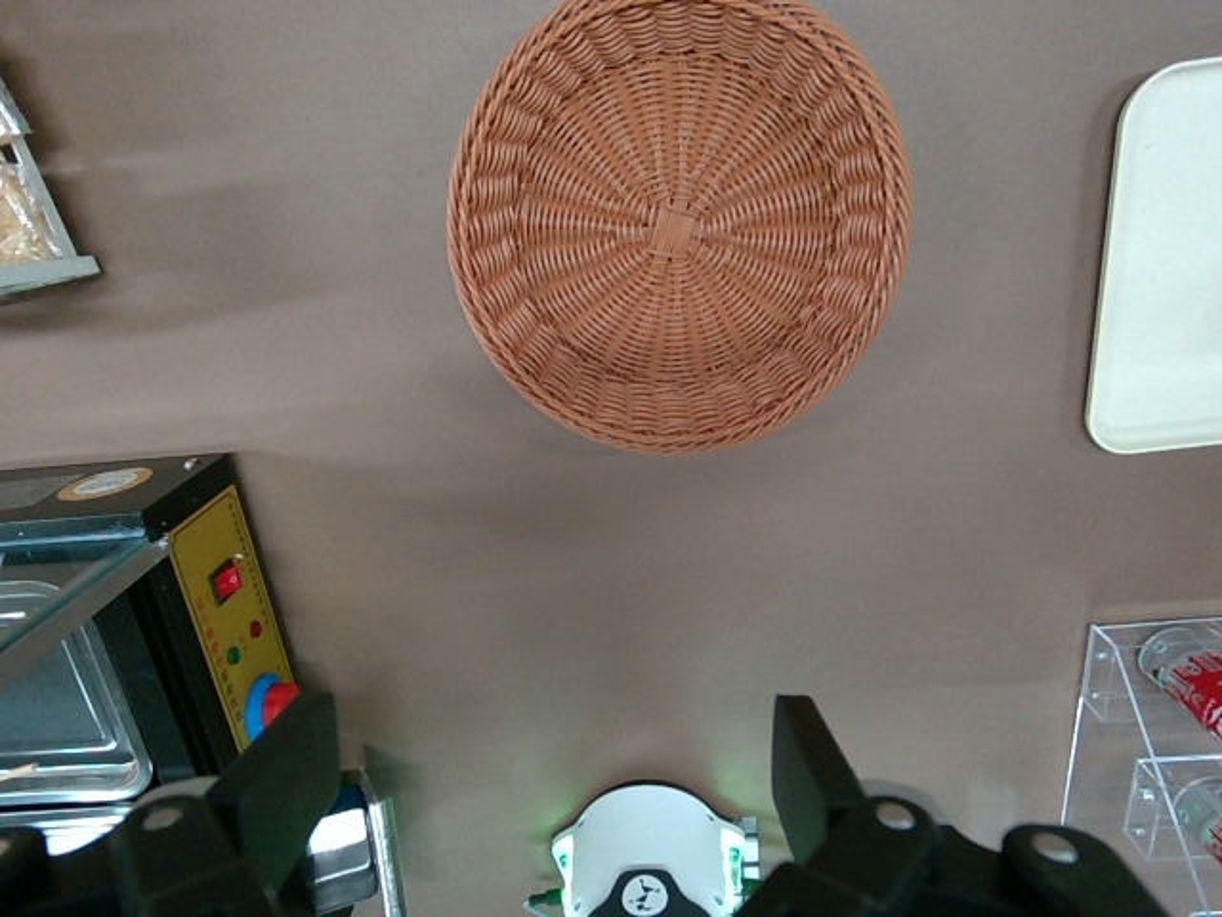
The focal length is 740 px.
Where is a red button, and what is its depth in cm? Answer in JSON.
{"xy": [230, 579], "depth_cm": 58.1}
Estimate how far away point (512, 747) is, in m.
0.69
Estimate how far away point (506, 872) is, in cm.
75.4
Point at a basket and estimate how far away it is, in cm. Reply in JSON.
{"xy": [678, 222], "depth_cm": 50.6}
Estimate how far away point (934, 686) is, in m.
0.66
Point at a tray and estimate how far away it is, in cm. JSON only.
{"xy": [1167, 266], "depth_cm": 51.7}
